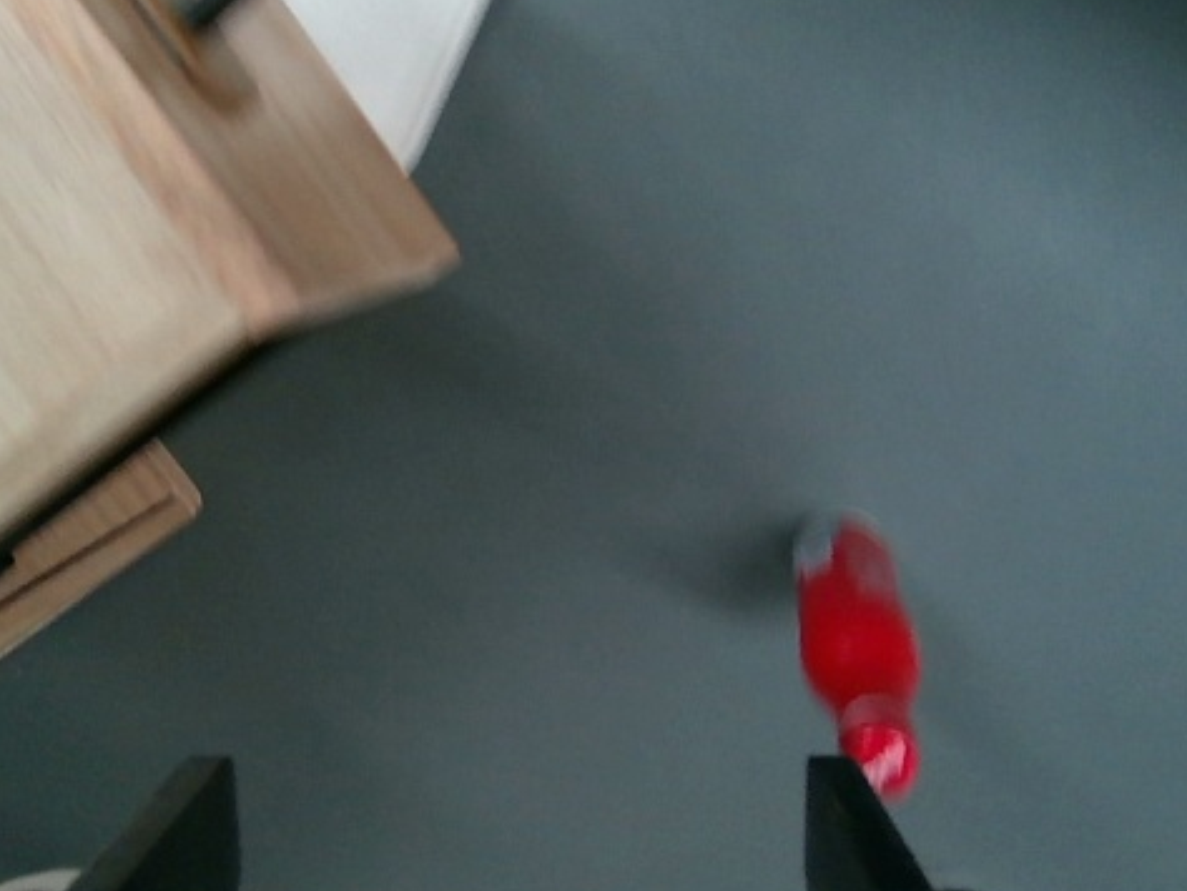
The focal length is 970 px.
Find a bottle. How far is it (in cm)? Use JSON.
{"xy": [856, 641], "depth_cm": 41.1}
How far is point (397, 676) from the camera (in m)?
0.61
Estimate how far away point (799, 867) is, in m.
0.60
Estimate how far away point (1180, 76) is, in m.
0.44
